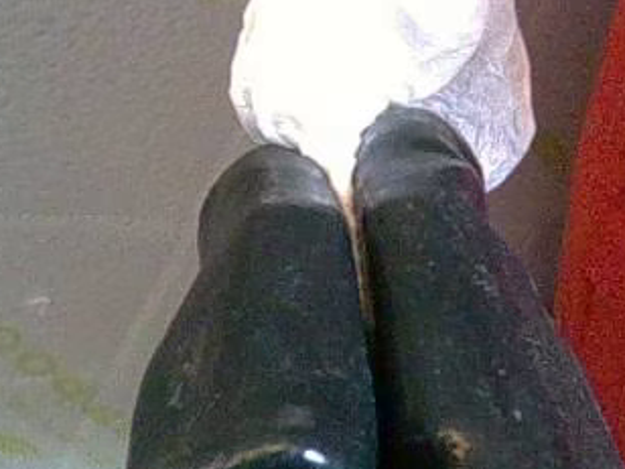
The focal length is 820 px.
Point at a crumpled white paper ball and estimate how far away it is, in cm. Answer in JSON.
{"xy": [384, 37], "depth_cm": 9.8}
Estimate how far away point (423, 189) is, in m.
0.078
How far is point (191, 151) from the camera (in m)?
0.288
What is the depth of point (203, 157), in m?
0.292
